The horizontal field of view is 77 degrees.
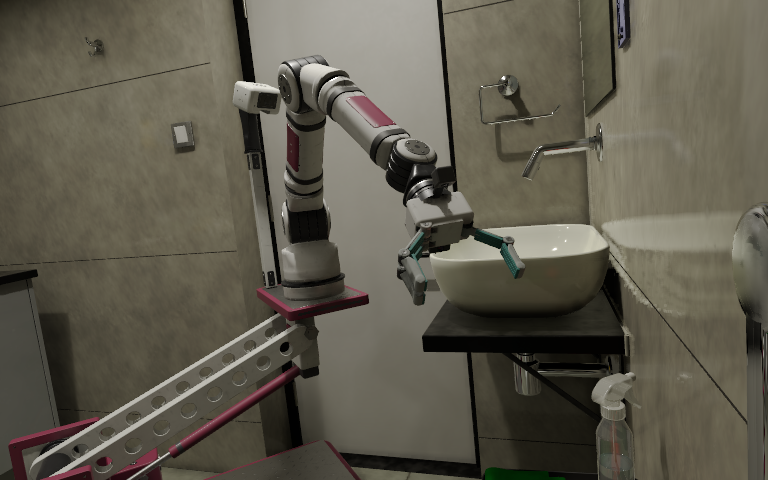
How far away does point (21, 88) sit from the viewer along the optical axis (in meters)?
1.91

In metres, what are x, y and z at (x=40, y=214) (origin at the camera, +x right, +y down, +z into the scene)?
(-1.400, -0.104, 1.976)

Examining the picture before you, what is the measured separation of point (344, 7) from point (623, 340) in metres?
1.39

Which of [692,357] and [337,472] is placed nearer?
[692,357]

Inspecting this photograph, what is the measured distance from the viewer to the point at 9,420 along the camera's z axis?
1.79 meters

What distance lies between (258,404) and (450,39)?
140.7 centimetres

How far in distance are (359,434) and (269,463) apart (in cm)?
48.5

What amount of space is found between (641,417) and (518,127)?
85.7 centimetres

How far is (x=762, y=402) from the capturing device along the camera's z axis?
6.27 inches

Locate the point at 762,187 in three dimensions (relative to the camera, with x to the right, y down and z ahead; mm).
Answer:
(229, -32, 293)

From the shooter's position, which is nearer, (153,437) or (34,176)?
(153,437)

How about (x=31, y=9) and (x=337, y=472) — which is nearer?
(x=337, y=472)

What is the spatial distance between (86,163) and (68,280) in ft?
1.63

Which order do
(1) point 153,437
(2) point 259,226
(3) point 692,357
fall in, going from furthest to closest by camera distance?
(2) point 259,226, (1) point 153,437, (3) point 692,357

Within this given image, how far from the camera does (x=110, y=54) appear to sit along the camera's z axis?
175.6cm

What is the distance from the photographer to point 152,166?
1.77m

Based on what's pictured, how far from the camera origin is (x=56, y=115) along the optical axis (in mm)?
1874

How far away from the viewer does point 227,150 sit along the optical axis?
1696 millimetres

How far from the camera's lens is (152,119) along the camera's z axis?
1742mm

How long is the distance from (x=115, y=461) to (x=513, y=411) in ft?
3.54

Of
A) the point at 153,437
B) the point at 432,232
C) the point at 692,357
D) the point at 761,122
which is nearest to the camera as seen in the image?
the point at 761,122

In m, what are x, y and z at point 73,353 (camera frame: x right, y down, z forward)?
(-1.304, 0.477, 2.036)

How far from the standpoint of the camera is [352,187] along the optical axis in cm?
175.2
